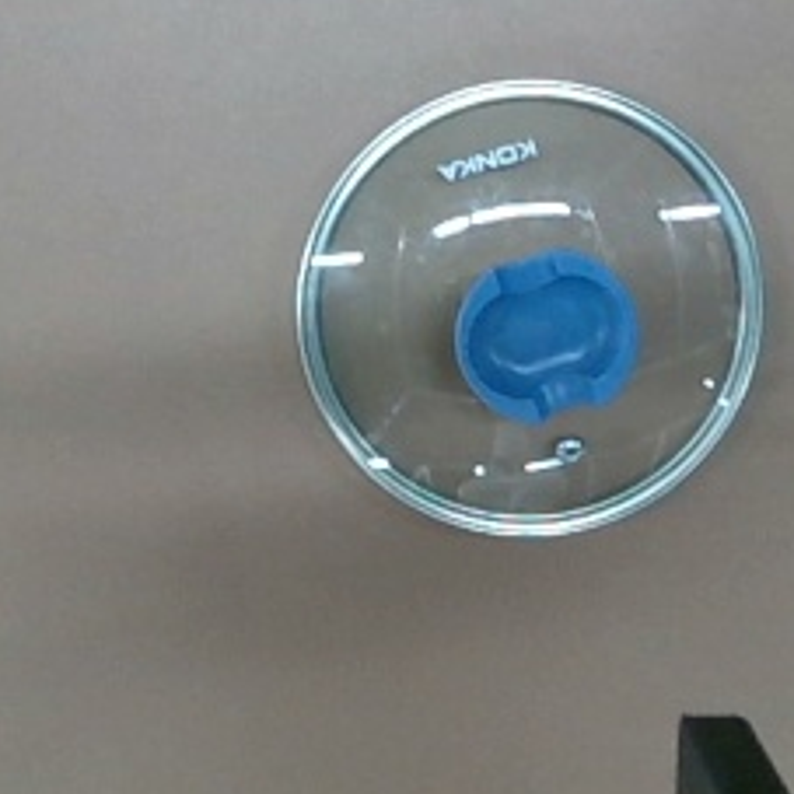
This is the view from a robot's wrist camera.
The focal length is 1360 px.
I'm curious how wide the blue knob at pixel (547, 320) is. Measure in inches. 2.4 inches
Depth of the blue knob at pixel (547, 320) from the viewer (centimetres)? 45.5 centimetres
